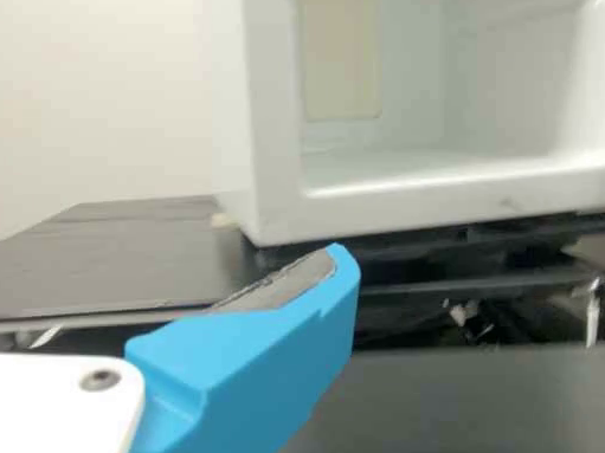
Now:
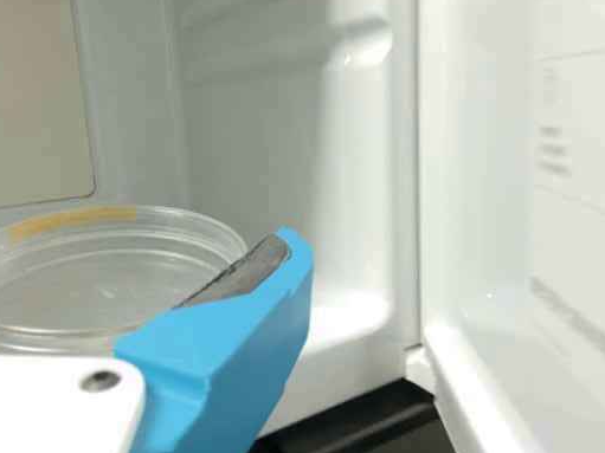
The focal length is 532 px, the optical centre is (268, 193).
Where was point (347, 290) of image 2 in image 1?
[587, 153]
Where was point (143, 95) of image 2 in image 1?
[423, 45]
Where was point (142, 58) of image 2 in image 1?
[425, 19]
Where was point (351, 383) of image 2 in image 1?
[590, 200]
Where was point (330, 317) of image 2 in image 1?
[576, 166]
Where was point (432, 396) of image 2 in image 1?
out of view
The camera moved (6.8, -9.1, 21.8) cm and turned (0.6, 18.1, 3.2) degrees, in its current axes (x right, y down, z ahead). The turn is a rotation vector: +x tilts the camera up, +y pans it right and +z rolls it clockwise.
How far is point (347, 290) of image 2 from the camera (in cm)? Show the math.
In image 1: (587, 153)
Lens distortion: small
With the camera's turn undone = (587, 153) rotated by (-0.6, -18.1, -3.2) degrees = (387, 152)
Disparity in y = 152 - 290 = -138 px
Pixels from centre = 152 - 193 = -41 px
Depth = (focal length * move down - pixels from centre * move ahead) / disparity = (532 * (-9.1) - (-41) * 21.8) / (-138) = (-4841.2 - (-893.8)) / (-138) = -3947.4 / (-138) = 28.6 cm
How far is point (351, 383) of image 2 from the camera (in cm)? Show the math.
In image 1: (590, 200)
Lens distortion: small
With the camera's turn undone = (590, 200) rotated by (-0.6, -18.1, -3.2) degrees = (392, 193)
Disparity in y = 193 - 383 = -190 px
Pixels from centre = 193 - 193 = 0 px
Depth = (focal length * move down - pixels from centre * move ahead) / disparity = (532 * (-9.1) - 0 * 21.8) / (-190) = (-4841.2 - 0) / (-190) = -4841.2 / (-190) = 25.5 cm
